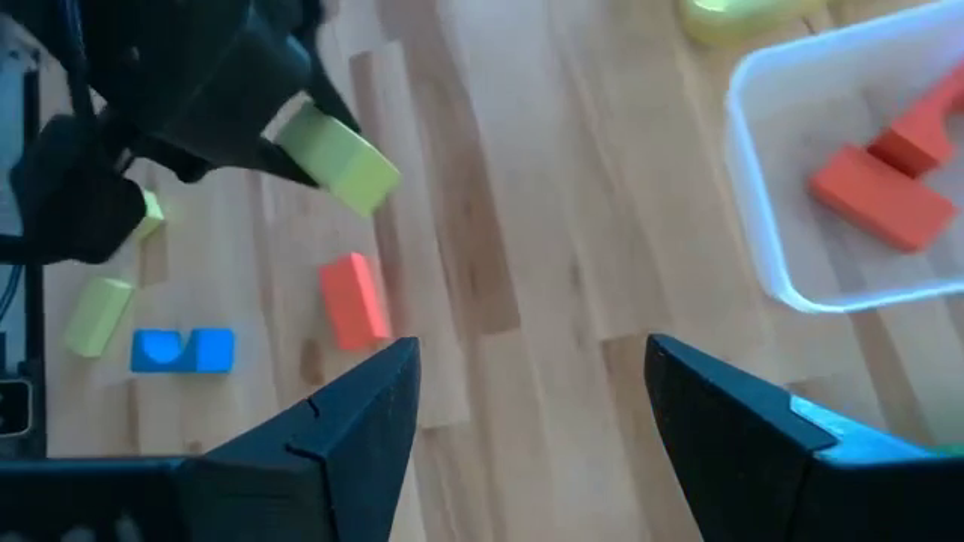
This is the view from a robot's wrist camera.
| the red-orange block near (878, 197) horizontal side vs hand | right |
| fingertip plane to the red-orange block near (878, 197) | 155 mm |
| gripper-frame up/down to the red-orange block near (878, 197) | 3 mm up |
